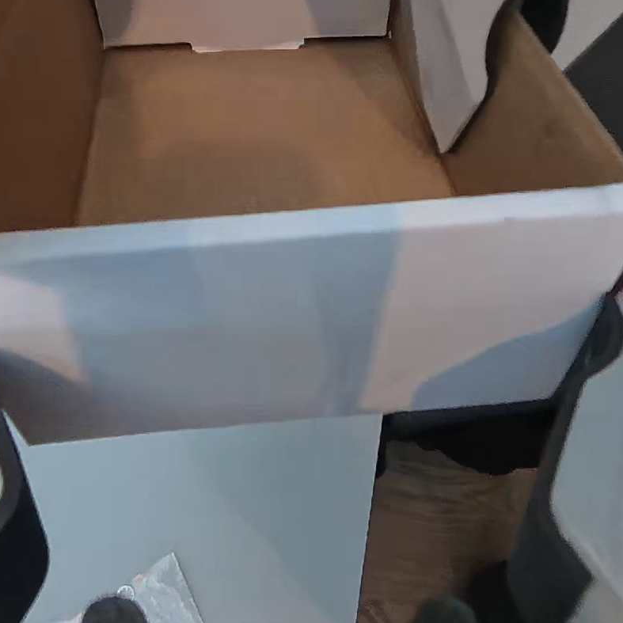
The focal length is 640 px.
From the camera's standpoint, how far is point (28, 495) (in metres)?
0.074

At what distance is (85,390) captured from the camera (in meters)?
0.107

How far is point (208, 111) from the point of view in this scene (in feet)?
0.614

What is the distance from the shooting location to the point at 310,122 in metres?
0.185

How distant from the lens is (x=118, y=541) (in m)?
0.411
